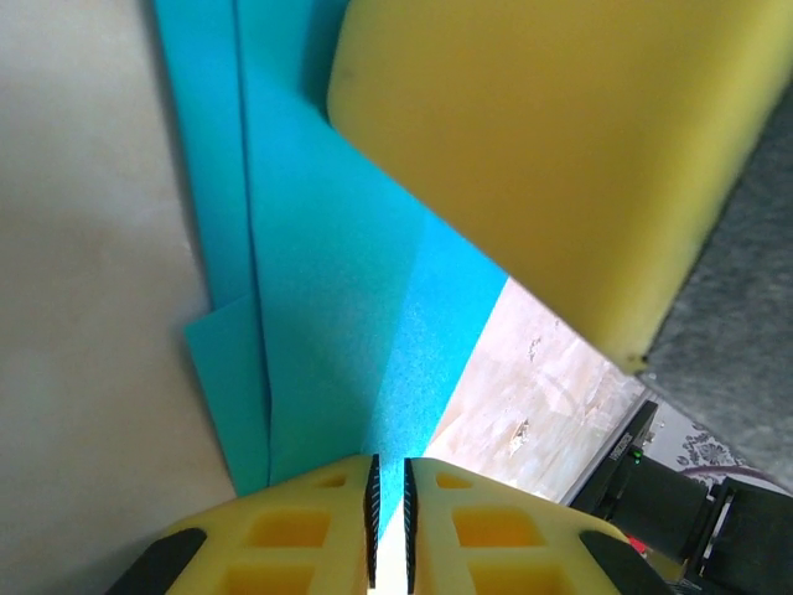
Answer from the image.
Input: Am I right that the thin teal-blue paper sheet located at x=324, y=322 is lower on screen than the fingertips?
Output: no
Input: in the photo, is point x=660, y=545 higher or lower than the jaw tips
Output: lower
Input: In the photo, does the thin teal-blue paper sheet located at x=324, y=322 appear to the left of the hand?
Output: yes
